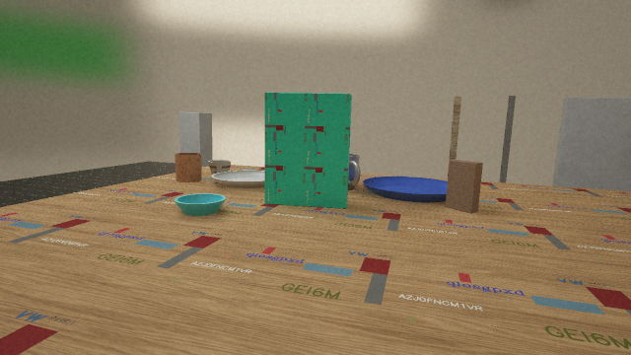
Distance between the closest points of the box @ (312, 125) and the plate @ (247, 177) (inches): 3.1 inches
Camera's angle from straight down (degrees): 81 degrees
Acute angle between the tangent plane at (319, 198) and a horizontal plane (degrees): 90 degrees
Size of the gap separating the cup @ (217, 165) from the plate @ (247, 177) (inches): 0.8 inches
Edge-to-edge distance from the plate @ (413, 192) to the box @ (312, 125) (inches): 2.7 inches
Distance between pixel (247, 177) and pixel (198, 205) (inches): 13.3 inches
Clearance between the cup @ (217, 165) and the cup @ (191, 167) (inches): 1.2 inches
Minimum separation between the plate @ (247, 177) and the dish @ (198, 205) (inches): 5.1 inches
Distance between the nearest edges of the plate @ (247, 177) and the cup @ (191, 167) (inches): 1.4 inches
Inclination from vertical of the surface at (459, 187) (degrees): 0 degrees
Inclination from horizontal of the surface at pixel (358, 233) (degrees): 0 degrees
